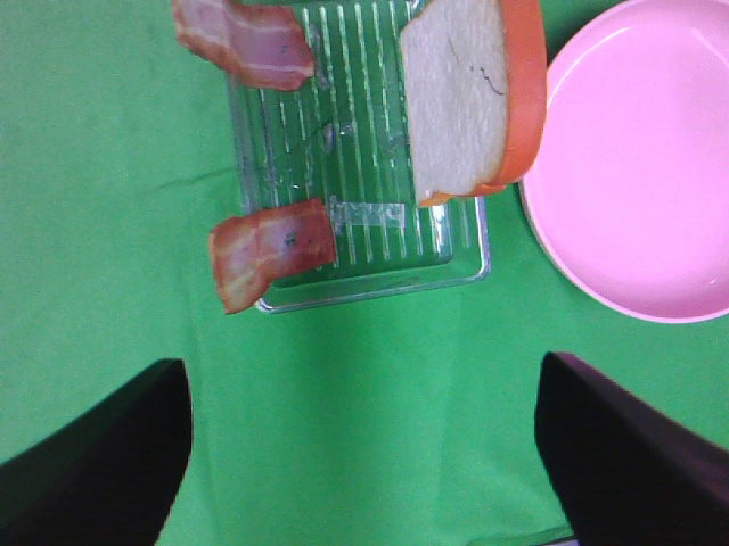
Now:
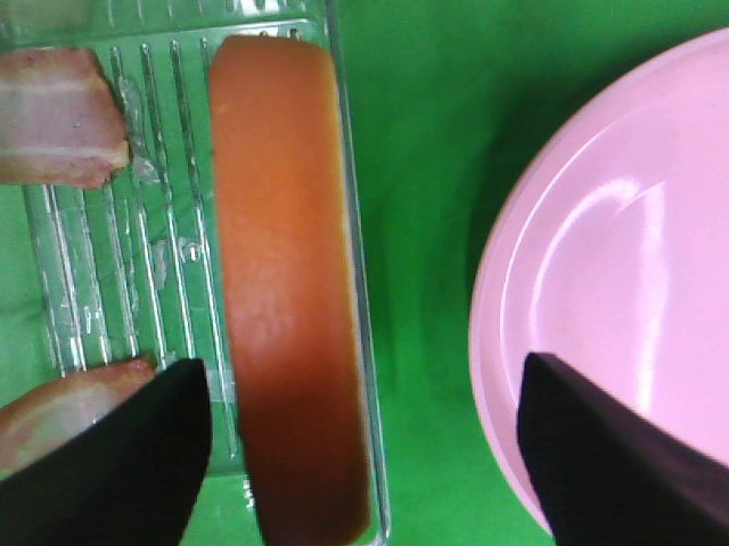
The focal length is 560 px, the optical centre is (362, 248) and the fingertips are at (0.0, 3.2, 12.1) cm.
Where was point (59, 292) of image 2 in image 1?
[264, 159]
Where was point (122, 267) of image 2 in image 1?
[304, 142]
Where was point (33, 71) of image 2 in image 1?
[261, 18]
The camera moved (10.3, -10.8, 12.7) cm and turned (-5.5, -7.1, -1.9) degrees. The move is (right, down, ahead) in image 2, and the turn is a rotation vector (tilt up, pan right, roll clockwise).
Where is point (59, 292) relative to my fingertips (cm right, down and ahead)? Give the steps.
In image 1: (264, 159)
Lens distortion: small
Without the rotation = (264, 159) rotated by (5.5, 7.1, 1.9) degrees = (337, 102)
Shift in x = 337 - 59 = 278 px
Pixels from centre = 337 - 362 = -25 px
Depth = (focal length × move right - pixels from centre × move ahead) / shift = (560 × 10.3 - (-25) × 12.7) / 278 = (5768 - (-317.5)) / 278 = 6085.5 / 278 = 21.9 cm
Right of the camera ≈ -11.7 cm
Down from the camera ≈ 1.7 cm
Offset = (right, down, depth) - fingertips = (-11.7, 1.7, 21.9) - (0.0, 3.2, 12.1) = (-11.7, -1.5, 9.8) cm
Is that point where the fingertips would close? no
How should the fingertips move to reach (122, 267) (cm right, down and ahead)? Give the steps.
In image 1: (304, 142)
Lens distortion: small
Without the rotation = (304, 142) rotated by (5.5, 7.1, 1.9) degrees = (378, 85)
Shift in x = 378 - 122 = 256 px
Pixels from centre = 378 - 362 = 16 px
Depth = (focal length × move right - pixels from centre × move ahead) / shift = (560 × 10.3 - 16 × 12.7) / 256 = (5768 - 203.2) / 256 = 5564.8 / 256 = 21.7 cm
Right of the camera = (x - centre x) × depth / focal length = (122 - 362) × 21.7 / 560 = -9.3 cm
Down from the camera = (y - centre y) × depth / focal length = (267 - 248) × 21.7 / 560 = 0.7 cm
Offset = (right, down, depth) - fingertips = (-9.3, 0.7, 21.7) - (0.0, 3.2, 12.1) = (-9.3, -2.5, 9.6) cm
Is that point where the fingertips would close? no
